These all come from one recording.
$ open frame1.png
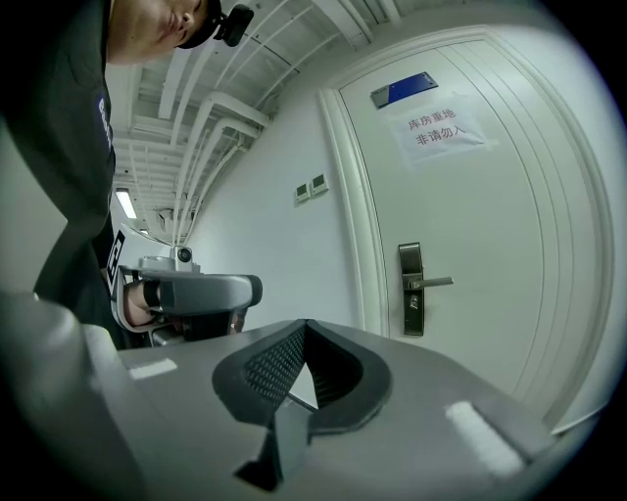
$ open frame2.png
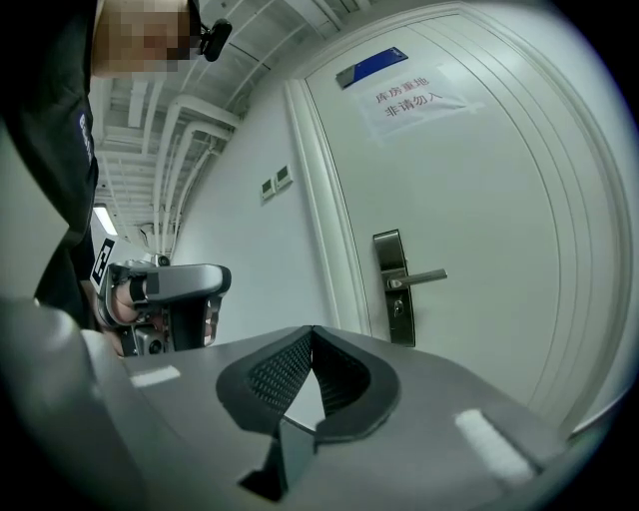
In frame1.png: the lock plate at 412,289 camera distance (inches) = 17
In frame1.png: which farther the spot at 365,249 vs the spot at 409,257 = spot at 365,249
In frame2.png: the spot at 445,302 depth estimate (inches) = 12
